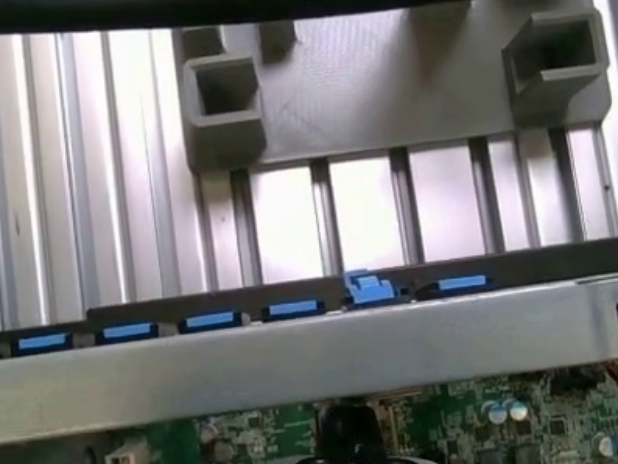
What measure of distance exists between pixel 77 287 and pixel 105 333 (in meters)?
0.16

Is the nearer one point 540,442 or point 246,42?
point 540,442

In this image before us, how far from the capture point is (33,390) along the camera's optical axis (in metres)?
0.12

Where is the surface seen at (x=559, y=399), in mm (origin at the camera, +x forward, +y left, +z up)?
(267, -111, -74)

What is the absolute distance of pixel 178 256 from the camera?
0.29m

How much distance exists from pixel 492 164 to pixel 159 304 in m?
0.17

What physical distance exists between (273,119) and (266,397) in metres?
0.20

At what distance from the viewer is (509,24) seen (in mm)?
307

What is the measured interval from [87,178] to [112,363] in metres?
0.20

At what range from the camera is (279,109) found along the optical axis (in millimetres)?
300

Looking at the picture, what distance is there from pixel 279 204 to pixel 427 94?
0.09 m

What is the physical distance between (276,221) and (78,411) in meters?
0.19

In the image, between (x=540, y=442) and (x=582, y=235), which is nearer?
(x=540, y=442)

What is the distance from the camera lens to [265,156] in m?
0.30

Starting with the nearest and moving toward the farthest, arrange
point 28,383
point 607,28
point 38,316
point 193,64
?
point 28,383 → point 193,64 → point 38,316 → point 607,28

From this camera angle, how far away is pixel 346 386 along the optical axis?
12.1cm

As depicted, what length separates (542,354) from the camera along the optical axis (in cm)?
12.2

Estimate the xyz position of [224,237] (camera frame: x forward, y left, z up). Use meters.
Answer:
(0.297, 0.041, -0.003)

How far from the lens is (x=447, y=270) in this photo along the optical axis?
0.918 feet

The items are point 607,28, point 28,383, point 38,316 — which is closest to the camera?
point 28,383

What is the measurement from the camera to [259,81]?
30.1 cm

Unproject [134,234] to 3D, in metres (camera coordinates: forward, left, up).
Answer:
(0.297, 0.085, -0.001)

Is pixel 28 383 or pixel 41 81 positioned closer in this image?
pixel 28 383
